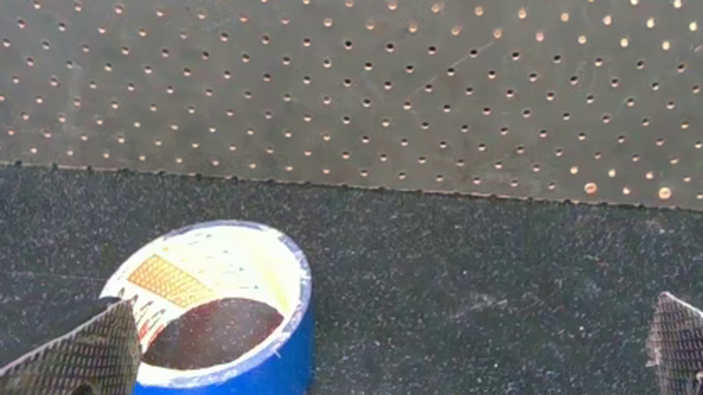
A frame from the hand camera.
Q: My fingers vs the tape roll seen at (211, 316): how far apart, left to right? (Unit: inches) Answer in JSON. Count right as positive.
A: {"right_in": -3.8}
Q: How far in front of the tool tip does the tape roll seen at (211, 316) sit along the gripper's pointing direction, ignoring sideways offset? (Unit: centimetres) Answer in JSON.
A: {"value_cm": 13.1}
